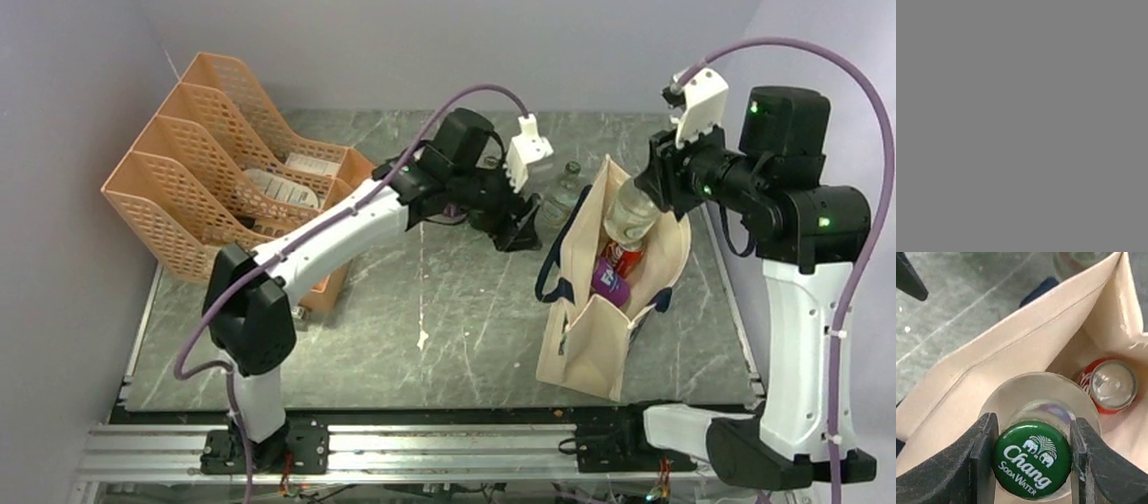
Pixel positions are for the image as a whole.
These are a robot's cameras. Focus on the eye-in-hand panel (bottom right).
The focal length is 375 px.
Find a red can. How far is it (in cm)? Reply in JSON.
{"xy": [1110, 385], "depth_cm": 41.1}
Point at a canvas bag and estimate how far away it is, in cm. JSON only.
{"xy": [1026, 340], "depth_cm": 31.2}
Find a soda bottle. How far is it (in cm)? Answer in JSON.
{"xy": [1033, 458], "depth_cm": 12.5}
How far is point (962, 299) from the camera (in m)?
0.518
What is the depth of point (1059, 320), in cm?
30.2
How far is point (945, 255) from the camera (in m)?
0.522
